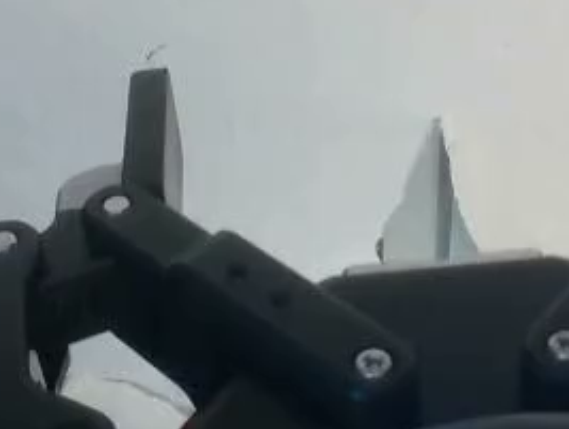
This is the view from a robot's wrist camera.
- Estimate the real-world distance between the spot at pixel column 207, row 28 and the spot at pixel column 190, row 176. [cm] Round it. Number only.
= 10
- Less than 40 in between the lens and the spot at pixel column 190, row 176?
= yes
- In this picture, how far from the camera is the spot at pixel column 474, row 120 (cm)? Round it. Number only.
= 70
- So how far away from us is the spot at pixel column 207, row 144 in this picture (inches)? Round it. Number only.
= 28
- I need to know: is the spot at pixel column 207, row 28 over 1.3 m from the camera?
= no
